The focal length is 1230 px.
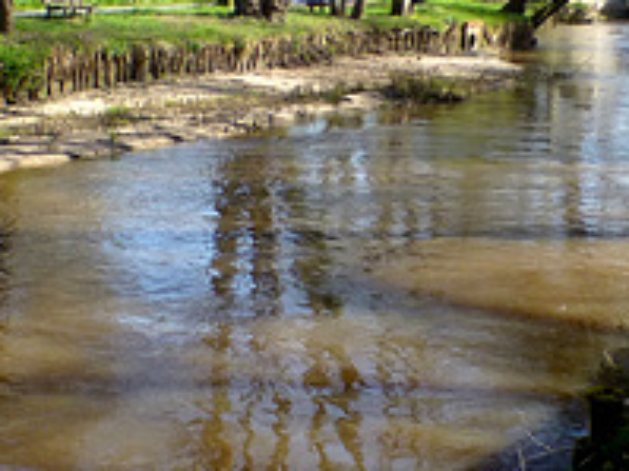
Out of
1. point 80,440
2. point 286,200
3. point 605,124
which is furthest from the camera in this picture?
point 605,124

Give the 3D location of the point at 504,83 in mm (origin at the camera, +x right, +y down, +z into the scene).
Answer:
(4722, -3799, 30749)

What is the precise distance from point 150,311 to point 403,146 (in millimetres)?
10099

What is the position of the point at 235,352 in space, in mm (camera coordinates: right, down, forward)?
(-576, 841, 8974)

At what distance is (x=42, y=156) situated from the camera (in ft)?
55.1

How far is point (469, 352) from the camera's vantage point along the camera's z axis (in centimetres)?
894

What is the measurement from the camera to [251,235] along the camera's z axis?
42.1 ft

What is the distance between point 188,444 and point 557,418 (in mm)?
2259

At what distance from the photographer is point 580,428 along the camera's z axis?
7.50m

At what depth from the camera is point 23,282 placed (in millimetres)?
10722

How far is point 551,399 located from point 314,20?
2721 centimetres

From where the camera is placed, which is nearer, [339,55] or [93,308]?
[93,308]

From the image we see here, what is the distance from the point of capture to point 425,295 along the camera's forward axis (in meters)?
10.6

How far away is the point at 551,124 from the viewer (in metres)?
22.8

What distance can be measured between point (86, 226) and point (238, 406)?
5.56 meters

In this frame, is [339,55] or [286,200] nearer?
[286,200]

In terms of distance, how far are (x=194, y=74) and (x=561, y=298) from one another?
16.2 meters

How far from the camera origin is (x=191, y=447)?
722 cm

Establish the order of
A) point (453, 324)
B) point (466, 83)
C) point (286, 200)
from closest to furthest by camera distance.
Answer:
1. point (453, 324)
2. point (286, 200)
3. point (466, 83)

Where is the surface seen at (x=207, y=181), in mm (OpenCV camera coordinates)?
(-1390, -698, 15835)

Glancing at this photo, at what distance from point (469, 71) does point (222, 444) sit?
2627 centimetres

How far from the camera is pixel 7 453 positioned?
279 inches
